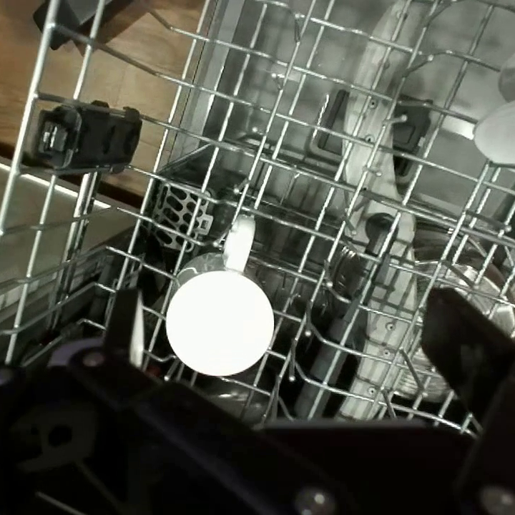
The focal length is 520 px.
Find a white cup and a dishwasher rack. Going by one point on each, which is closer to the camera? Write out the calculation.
White cup: pixel (219, 312), depth ≈ 40.4 cm
Dishwasher rack: pixel (508, 224), depth ≈ 45.6 cm
Depths: 40.4 < 45.6
Closer to the camera: white cup
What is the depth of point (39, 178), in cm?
97.6
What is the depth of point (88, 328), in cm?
54.4
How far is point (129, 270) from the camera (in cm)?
53.3
